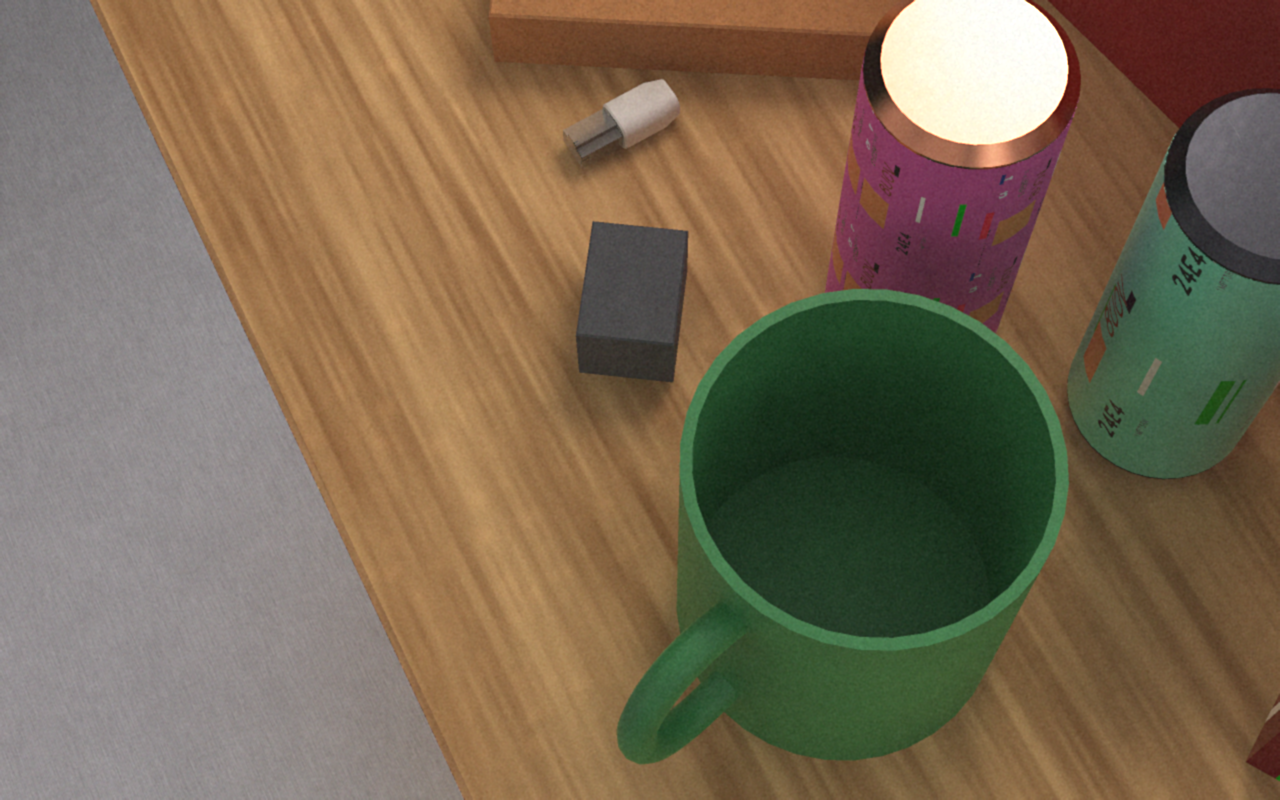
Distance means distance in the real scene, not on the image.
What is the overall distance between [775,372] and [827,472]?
7.5cm

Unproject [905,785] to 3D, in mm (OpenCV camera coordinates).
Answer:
(73, 106, 553)

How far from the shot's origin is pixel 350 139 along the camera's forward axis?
0.635 meters

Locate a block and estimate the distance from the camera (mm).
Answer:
[632,301], 582 mm

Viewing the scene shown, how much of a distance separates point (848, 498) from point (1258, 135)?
6.41 inches

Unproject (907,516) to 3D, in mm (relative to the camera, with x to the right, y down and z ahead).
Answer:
(77, 33, 579)

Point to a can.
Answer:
[953,150]

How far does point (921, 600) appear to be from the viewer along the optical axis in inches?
22.41

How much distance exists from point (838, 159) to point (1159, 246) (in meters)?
0.160

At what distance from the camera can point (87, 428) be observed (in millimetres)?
1615

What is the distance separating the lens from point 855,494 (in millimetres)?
582

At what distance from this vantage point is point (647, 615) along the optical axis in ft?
1.878

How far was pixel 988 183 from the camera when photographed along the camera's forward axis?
488 millimetres

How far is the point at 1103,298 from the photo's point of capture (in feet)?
1.796

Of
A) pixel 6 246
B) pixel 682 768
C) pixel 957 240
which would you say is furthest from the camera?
pixel 6 246

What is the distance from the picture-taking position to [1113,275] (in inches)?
21.11

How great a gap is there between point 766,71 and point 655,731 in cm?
24.3

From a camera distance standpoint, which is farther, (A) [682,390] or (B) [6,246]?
(B) [6,246]

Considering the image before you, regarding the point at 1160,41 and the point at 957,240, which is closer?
the point at 957,240
